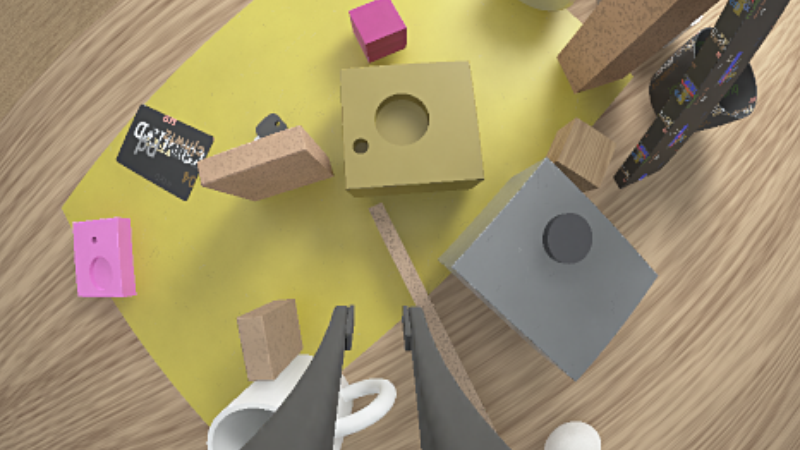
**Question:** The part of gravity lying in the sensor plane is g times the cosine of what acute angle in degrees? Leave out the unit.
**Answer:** 88

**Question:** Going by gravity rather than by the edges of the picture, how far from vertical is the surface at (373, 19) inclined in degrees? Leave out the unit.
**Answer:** 90

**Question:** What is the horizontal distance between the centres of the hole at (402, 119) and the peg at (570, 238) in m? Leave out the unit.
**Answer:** 0.11

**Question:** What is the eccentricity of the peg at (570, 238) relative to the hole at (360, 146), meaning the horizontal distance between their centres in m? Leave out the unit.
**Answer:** 0.12

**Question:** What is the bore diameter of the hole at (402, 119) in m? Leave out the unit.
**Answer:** 0.03

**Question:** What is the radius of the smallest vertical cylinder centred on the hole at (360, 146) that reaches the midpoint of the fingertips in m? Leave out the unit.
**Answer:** 0.08

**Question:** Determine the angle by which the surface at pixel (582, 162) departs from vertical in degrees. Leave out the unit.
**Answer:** 89

